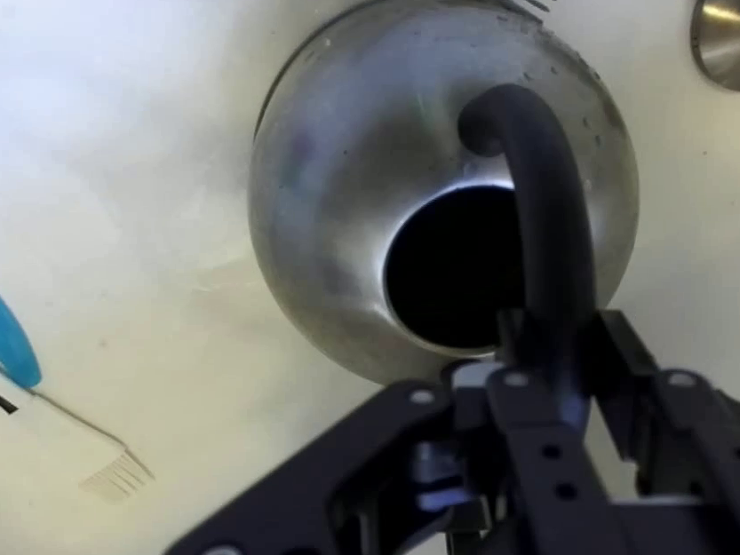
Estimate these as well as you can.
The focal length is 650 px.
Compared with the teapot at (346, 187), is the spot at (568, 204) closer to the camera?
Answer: Yes.
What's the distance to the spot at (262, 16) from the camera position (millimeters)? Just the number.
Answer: 327
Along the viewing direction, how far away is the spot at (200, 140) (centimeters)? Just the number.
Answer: 34.8
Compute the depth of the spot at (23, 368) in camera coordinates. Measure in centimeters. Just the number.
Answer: 37.9
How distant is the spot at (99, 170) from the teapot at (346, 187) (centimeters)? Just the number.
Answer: 16.2
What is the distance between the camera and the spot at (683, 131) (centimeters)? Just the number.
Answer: 38.6
